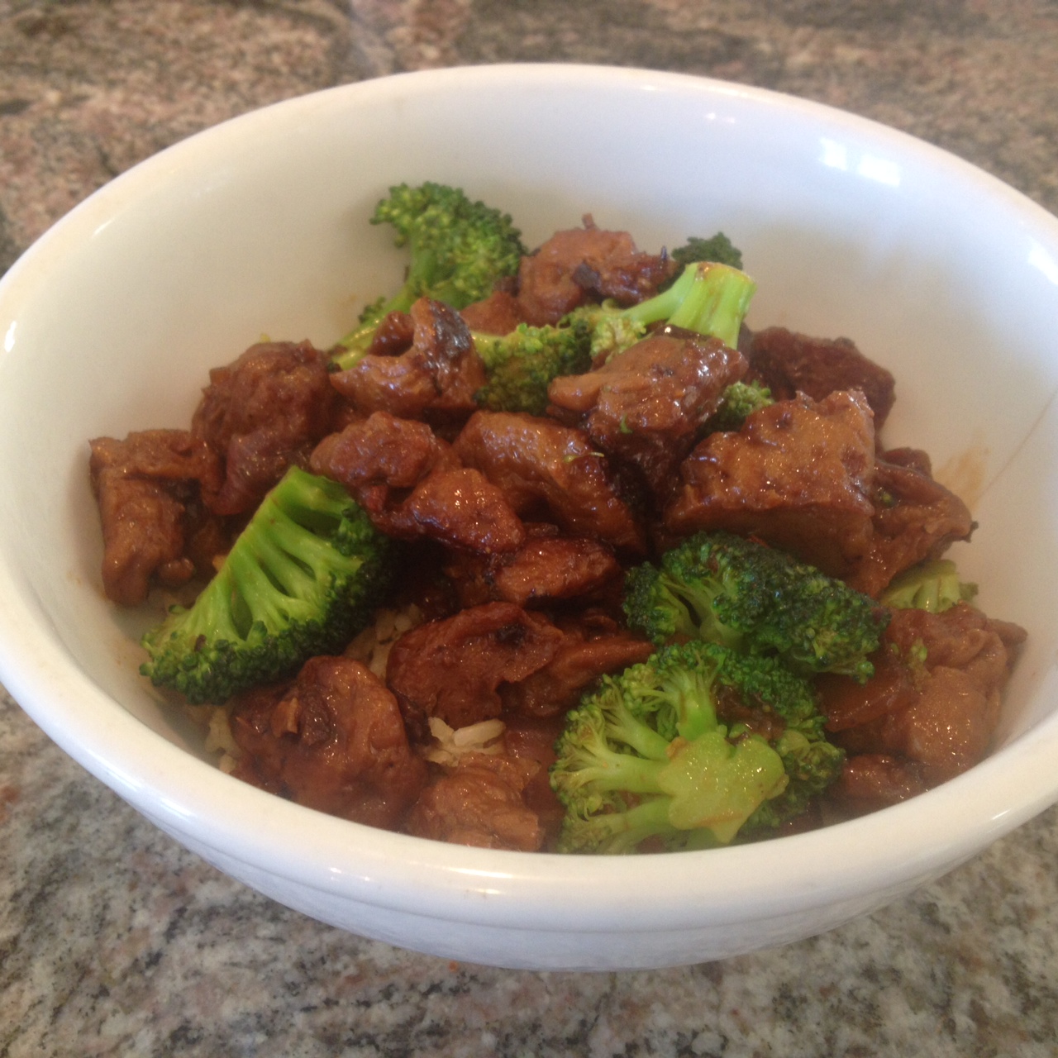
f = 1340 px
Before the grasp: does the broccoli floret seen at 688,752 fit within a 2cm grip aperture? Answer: no
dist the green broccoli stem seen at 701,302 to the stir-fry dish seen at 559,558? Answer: 4.8cm
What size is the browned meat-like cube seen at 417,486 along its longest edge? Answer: 3.1cm
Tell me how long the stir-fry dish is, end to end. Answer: 13.2cm
